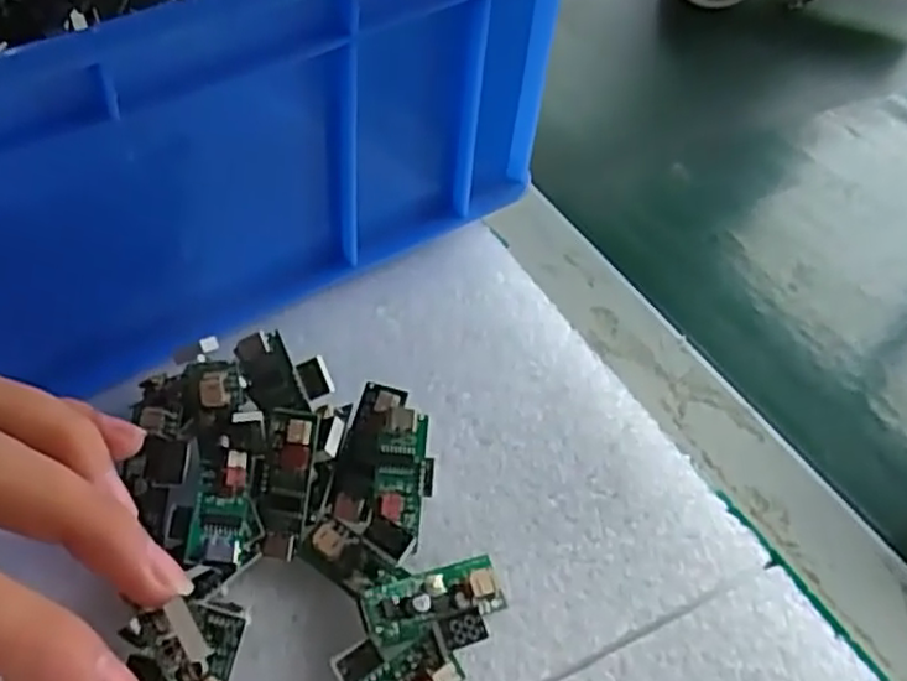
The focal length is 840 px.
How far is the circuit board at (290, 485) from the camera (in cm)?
23.6
